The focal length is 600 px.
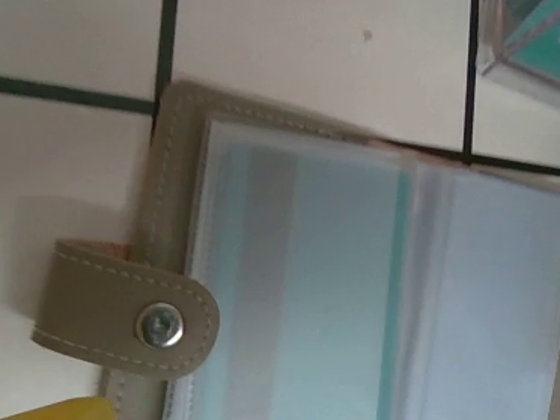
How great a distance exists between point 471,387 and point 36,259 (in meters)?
0.128

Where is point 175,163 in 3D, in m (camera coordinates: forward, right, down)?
(0.147, -0.025, -0.011)

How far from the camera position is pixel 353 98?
173mm

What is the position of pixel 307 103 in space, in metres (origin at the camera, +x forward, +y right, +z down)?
(0.167, 0.008, -0.030)

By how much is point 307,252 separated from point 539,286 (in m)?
0.089

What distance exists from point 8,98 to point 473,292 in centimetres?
13.7

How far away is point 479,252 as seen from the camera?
18.4 centimetres

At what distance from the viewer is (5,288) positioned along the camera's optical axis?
136mm

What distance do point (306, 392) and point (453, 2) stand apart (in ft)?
0.426

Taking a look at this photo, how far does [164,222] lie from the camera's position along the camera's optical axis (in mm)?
147

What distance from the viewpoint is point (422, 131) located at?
18.3cm

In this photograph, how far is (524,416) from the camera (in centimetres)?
18.9

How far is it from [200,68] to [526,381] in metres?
0.142

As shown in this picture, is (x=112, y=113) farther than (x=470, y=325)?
No

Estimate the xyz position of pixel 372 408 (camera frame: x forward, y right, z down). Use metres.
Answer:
(0.163, 0.026, 0.055)

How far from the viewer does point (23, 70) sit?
0.451 feet

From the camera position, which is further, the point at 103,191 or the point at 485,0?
the point at 485,0

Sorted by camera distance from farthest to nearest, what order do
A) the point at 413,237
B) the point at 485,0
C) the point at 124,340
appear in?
the point at 485,0 → the point at 413,237 → the point at 124,340

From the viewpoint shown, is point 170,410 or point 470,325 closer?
point 170,410

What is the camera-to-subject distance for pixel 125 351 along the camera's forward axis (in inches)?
5.03

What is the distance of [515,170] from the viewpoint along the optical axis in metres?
0.201

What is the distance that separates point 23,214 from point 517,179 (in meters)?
0.153

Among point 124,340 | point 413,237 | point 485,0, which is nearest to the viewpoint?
point 124,340
